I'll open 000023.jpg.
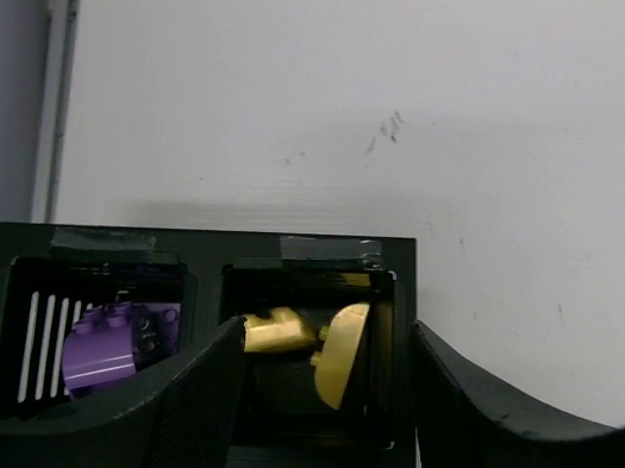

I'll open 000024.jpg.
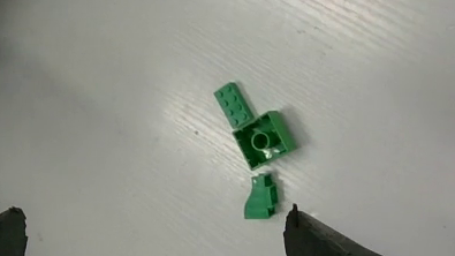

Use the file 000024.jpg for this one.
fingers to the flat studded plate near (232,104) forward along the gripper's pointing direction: 17 cm
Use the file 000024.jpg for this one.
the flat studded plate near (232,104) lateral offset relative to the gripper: Right by 5 cm
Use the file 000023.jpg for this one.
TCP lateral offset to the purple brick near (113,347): Left by 11 cm
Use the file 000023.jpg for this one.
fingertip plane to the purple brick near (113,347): 3 cm
